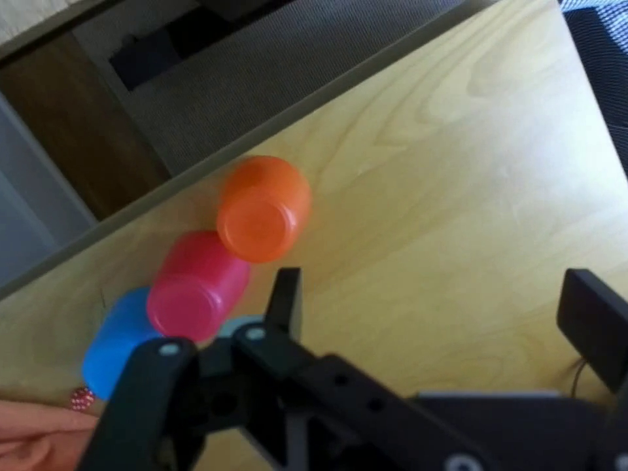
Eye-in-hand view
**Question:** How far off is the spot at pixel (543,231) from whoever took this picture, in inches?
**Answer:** Roughly 16.9 in.

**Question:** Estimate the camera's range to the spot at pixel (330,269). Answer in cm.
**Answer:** Roughly 44.0 cm.

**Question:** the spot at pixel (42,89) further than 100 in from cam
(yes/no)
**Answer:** No.

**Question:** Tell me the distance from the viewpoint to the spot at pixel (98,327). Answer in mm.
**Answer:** Roughly 458 mm.

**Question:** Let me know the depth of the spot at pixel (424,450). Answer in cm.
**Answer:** Roughly 7.1 cm.

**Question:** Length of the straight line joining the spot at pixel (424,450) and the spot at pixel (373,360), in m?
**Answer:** Roughly 0.411 m.

